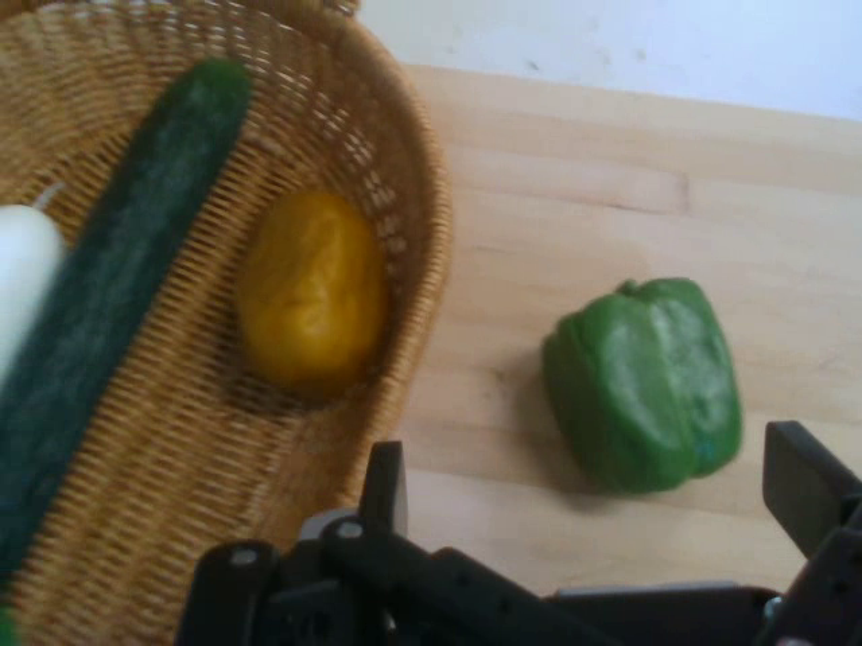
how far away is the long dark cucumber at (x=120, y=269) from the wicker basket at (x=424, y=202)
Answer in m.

0.128 meters

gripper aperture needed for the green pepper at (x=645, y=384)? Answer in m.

0.076 meters

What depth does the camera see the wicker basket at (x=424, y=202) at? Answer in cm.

32.7 centimeters

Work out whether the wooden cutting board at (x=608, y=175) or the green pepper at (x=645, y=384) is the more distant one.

The wooden cutting board

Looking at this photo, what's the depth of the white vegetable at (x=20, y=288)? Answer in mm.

333 millimeters

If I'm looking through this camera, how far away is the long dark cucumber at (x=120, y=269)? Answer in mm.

337 millimeters

